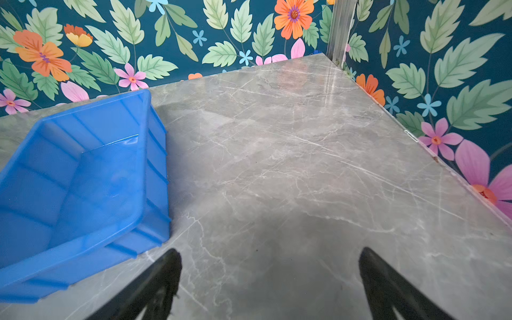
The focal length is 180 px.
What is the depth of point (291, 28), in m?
0.386
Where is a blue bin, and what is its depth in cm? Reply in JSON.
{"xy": [84, 203], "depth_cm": 21.1}
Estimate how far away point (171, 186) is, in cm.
21.9
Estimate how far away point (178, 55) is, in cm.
37.7
